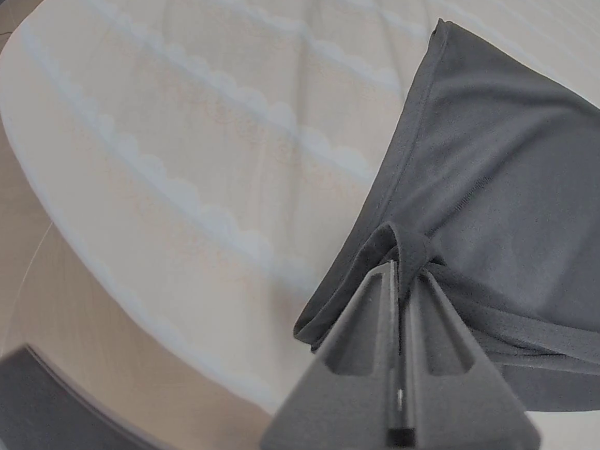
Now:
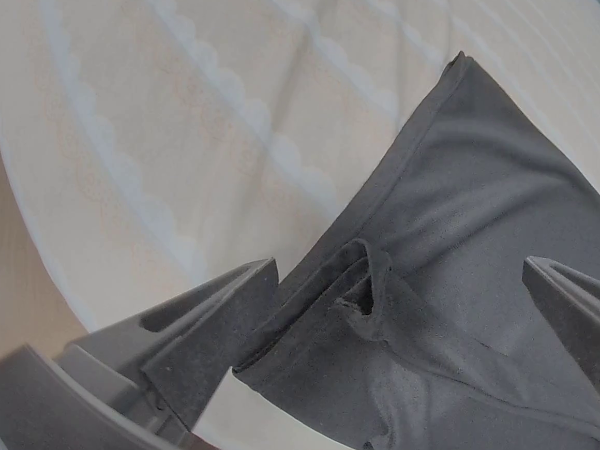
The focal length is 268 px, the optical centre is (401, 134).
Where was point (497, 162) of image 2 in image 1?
[500, 105]
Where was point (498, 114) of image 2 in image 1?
[489, 64]
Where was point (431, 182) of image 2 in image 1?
[445, 133]
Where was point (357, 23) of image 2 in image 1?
[342, 21]
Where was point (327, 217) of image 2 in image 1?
[365, 183]
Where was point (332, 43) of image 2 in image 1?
[327, 42]
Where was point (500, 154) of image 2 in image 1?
[501, 98]
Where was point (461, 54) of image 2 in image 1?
[441, 21]
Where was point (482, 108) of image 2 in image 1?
[473, 62]
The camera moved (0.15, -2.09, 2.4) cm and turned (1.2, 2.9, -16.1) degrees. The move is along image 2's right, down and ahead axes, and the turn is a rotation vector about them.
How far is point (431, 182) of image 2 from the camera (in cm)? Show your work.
In image 1: (445, 133)
Lens distortion: small
Without the rotation = (445, 133) rotated by (-1.2, -2.9, 16.1) degrees = (429, 149)
Shift in y = 149 - 182 = -33 px
Pixels from centre = 149 - 134 = 15 px
Depth = (focal length * move down - pixels from centre * move ahead) / shift = (268 * (-2.09) - 15 * 2.4) / (-33) = (-560.12 - 36) / (-33) = -596.12 / (-33) = 18.1 cm
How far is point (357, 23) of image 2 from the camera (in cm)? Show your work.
In image 1: (342, 21)
Lens distortion: too large to triangulate
Depth by eye ≈ 20.9 cm
